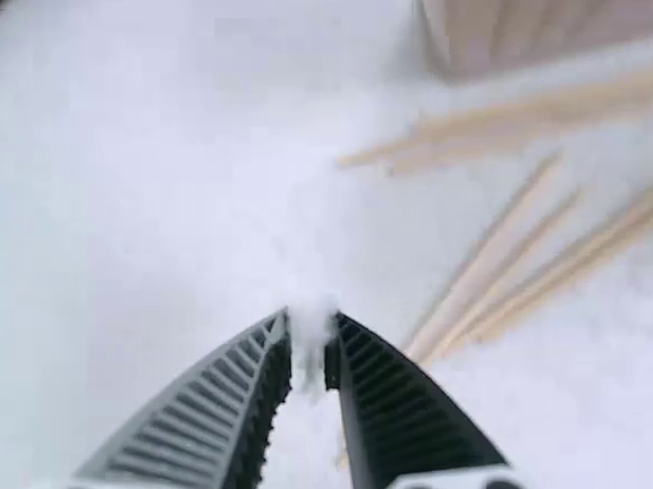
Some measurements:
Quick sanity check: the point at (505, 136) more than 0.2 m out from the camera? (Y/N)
Y

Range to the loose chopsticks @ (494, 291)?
0.255 m

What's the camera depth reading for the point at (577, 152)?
0.241 m

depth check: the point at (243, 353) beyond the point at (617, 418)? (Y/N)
N

